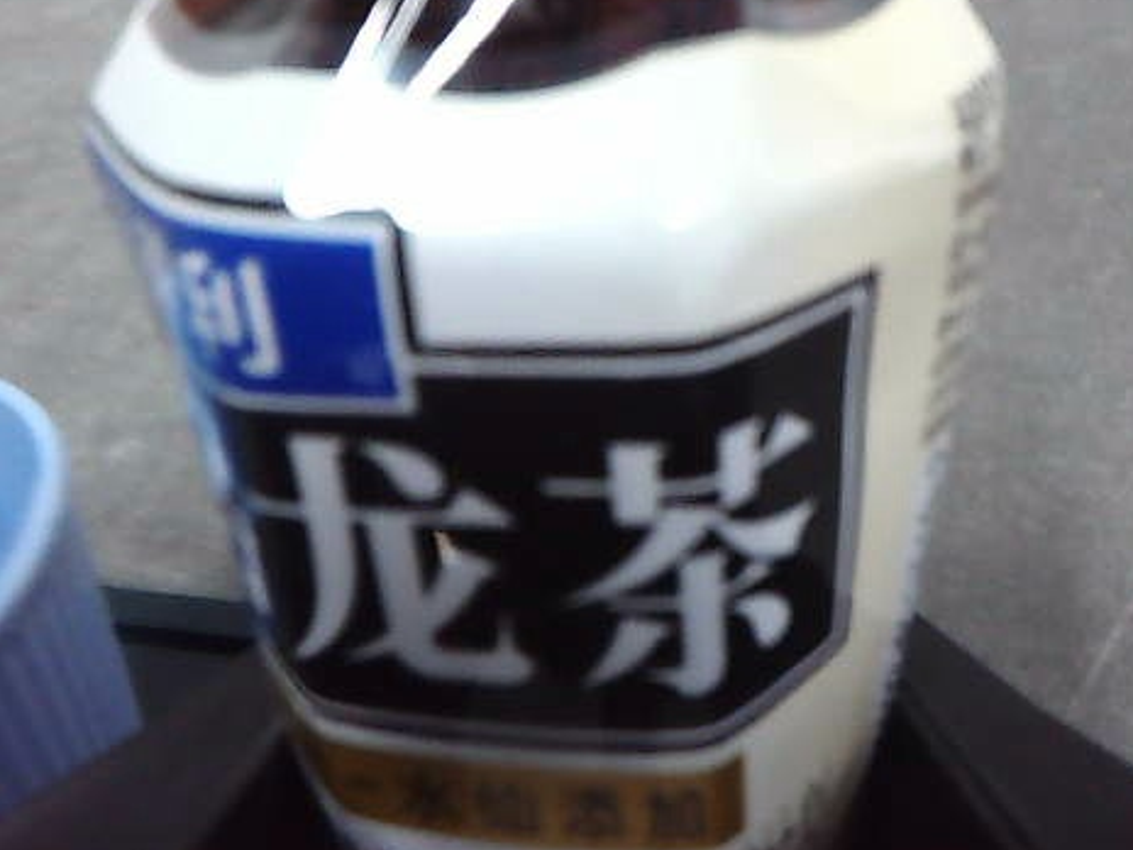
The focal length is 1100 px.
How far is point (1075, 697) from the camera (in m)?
0.230
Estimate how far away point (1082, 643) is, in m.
0.240
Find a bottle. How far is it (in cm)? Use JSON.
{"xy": [543, 133], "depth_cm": 5.3}
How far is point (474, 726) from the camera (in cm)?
6.5
